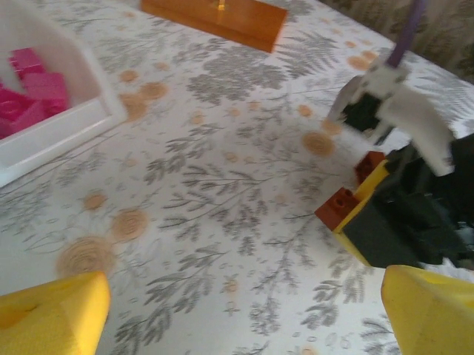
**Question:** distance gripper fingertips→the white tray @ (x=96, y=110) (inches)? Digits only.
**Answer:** 8.8

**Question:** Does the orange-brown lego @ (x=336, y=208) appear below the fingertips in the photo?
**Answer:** no

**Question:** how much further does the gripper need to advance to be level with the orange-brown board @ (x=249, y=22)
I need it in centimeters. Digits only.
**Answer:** 43.5

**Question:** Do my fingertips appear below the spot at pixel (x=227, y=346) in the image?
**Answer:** no

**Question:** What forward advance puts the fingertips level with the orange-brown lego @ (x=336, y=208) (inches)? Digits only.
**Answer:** 5.5

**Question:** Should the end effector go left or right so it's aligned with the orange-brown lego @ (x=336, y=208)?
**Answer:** right

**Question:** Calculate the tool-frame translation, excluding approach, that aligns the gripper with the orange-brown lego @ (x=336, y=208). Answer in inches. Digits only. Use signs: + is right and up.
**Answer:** 3.2, -2.3

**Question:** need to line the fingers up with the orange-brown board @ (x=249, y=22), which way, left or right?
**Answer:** right

